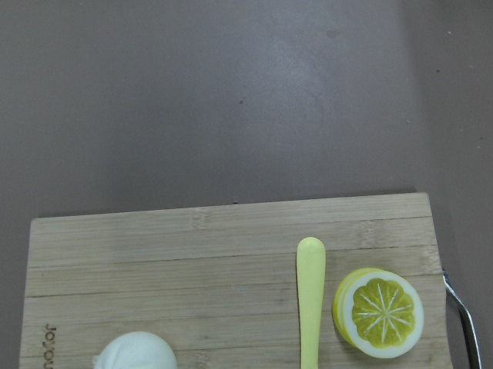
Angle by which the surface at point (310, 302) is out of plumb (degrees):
85°
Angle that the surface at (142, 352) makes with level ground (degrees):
47°
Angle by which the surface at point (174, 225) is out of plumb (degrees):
89°
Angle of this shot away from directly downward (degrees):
14°
